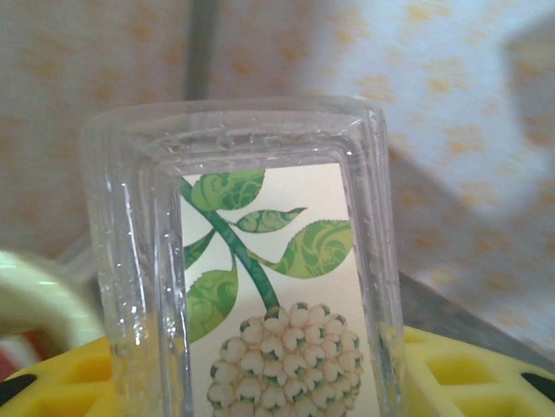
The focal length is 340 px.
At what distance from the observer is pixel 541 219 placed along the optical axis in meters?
0.491

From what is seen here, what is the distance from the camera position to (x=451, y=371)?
0.220 ft

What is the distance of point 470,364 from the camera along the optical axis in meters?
0.065

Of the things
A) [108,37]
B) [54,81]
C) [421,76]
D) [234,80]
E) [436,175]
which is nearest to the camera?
[54,81]

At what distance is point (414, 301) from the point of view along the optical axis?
0.638 m

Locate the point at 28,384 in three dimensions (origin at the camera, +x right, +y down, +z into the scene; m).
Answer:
(-0.046, 0.032, 0.063)

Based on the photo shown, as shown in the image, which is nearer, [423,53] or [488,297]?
[423,53]

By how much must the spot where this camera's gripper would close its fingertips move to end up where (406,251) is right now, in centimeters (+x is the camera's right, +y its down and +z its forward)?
(25.2, 4.5, 55.3)

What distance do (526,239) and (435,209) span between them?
13.6 cm

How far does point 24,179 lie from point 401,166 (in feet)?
1.742

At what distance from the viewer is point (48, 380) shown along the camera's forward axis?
0.064 m

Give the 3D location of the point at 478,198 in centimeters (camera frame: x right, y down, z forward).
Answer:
(31.4, -1.7, 51.8)

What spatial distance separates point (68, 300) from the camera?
8.03 inches

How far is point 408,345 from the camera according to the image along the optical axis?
7.4 centimetres

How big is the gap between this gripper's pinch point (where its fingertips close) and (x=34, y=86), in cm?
41.1

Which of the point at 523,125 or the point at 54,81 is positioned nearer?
the point at 54,81

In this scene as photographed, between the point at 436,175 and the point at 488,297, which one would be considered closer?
the point at 436,175

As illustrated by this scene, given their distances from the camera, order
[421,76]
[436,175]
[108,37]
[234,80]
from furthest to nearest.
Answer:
[234,80] > [436,175] > [421,76] > [108,37]

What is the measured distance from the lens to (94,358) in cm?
7.2

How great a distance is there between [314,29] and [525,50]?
0.259m

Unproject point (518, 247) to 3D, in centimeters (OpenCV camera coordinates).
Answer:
(38.8, 6.0, 53.5)

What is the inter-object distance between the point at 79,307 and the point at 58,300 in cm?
1.7

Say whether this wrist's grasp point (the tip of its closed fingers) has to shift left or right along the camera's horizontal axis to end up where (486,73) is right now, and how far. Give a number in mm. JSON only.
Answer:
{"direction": "right", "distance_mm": 262}

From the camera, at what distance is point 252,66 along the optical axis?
563mm

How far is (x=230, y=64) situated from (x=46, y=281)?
0.478m

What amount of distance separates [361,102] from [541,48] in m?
0.217

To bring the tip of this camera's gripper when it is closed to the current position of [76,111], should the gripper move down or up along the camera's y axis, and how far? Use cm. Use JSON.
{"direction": "up", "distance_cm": 16.0}
